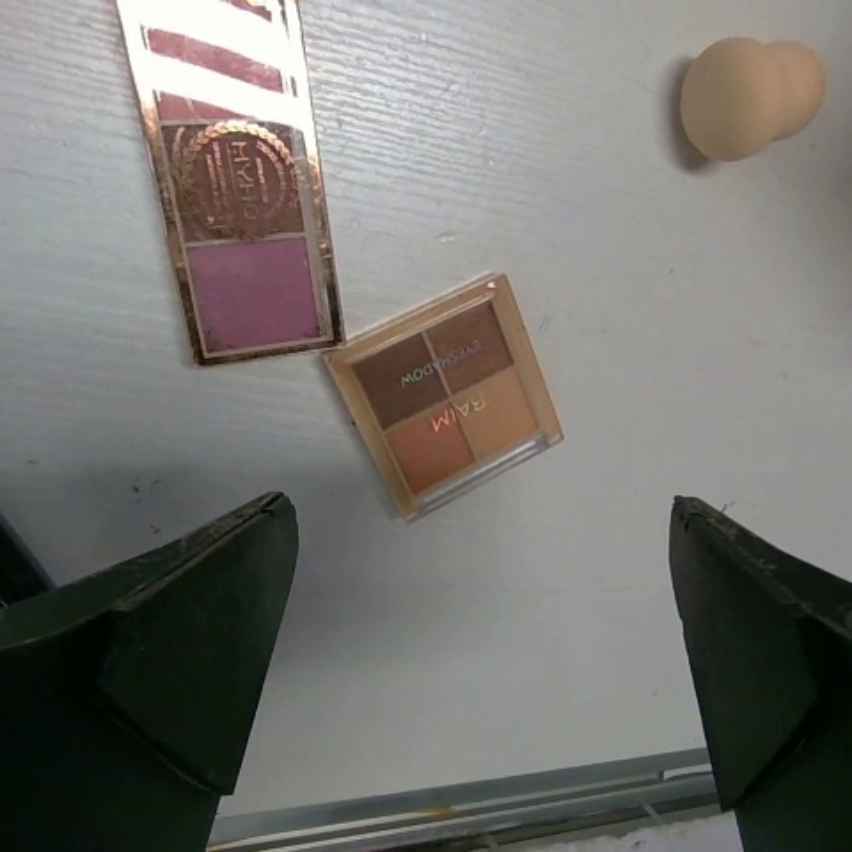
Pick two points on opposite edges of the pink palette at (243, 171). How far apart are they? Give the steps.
True span ≈ 4.6 cm
Opposite edges: (157, 184), (318, 160)
Span in pixels = √((318 − 157)² + (184 − 160)²) = 163 px
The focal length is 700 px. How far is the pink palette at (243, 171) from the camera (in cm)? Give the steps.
Depth = focal length × true span ÷ span in pixels = 700 × 4.6 ÷ 163 = 19.8 cm
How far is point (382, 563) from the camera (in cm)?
26.0
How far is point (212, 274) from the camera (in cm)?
20.8
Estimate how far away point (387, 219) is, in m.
0.227
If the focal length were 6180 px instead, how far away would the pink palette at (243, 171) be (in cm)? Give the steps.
Depth = focal length × true span ÷ span in pixels = 6180 × 4.6 ÷ 163 = 174.4 cm
